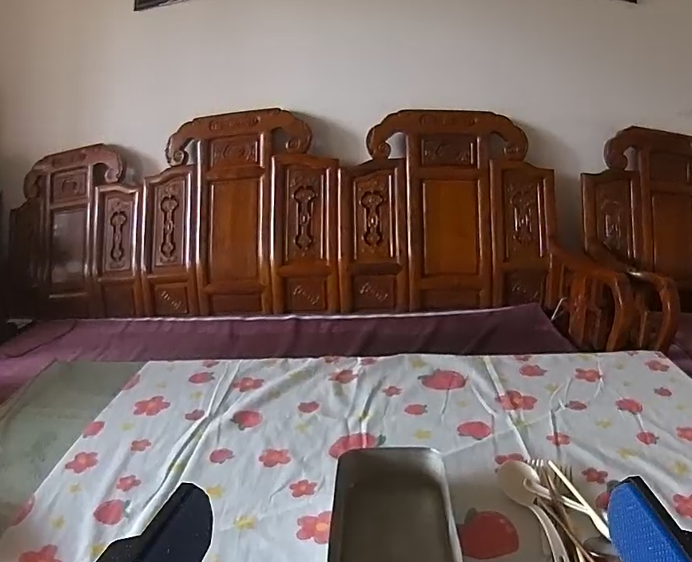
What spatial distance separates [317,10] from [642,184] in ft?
4.142

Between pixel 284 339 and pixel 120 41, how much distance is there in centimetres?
133.3

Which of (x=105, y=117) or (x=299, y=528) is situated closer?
(x=299, y=528)

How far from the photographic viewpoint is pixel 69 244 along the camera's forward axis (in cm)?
170.0

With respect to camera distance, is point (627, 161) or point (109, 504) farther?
point (627, 161)

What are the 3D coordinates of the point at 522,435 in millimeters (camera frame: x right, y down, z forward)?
(250, 218, 643)

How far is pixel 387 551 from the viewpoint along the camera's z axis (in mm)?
453

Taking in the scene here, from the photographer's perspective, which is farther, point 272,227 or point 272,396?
point 272,227

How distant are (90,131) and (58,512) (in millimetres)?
1594

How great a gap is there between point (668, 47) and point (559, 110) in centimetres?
54.3

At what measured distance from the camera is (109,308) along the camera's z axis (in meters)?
1.672

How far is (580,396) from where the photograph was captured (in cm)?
73.8

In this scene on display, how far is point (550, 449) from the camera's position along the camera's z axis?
601mm

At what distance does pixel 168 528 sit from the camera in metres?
0.090

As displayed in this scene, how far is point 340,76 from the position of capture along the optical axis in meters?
1.563

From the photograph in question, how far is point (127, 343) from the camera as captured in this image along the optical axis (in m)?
1.385

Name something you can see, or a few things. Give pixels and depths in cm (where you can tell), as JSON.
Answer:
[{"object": "empty grey metal tin", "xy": [395, 535], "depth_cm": 47.6}, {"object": "glass table", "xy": [12, 443]}]

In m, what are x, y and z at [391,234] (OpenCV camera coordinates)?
(0.142, -0.150, 1.562)
